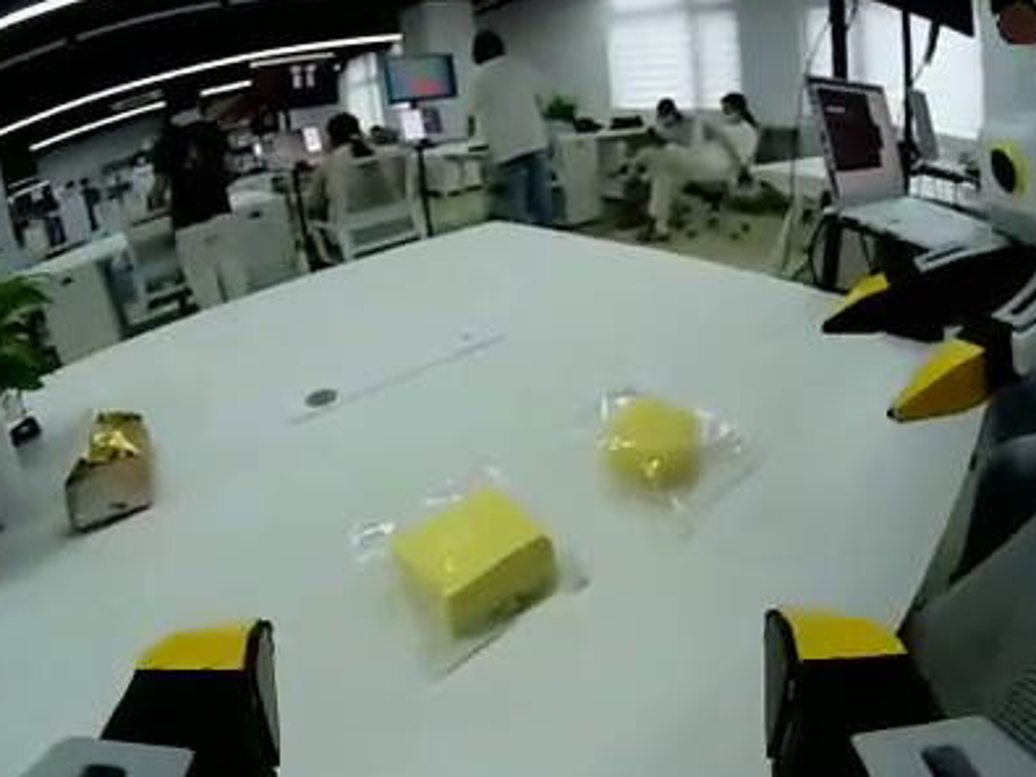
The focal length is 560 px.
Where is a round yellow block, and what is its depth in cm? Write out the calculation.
Location: (652, 438)
Edge pixels: (605, 443), (699, 443)
Apparent size = 699 − 605 = 94 px
Physical size ≈ 7.7 cm
Depth = focal length × physical size ÷ apparent size = 560 × 7.7 ÷ 94 = 45.9 cm
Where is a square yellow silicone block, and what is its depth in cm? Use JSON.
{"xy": [477, 561], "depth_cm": 33.2}
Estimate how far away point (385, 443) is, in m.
0.532
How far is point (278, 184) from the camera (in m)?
3.283
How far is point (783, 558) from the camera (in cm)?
34.6
